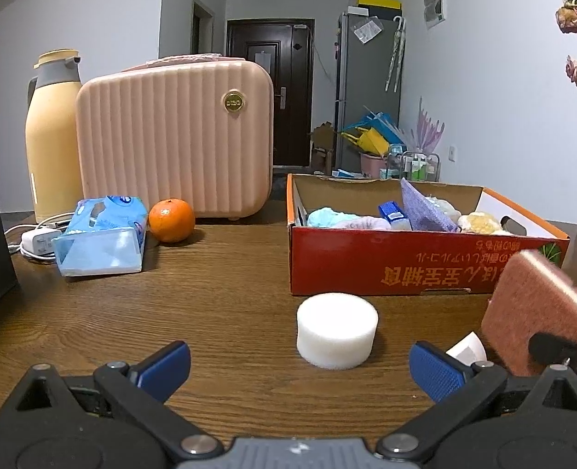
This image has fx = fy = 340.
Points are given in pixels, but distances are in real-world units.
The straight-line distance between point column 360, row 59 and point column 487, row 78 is 1.608 meters.
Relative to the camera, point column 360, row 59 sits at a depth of 2.671 meters.
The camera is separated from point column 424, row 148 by 2.197 meters.
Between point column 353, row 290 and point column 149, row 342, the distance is 0.190 meters.
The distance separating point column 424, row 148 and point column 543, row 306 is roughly 2.264 meters.
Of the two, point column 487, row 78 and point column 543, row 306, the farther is point column 487, row 78.
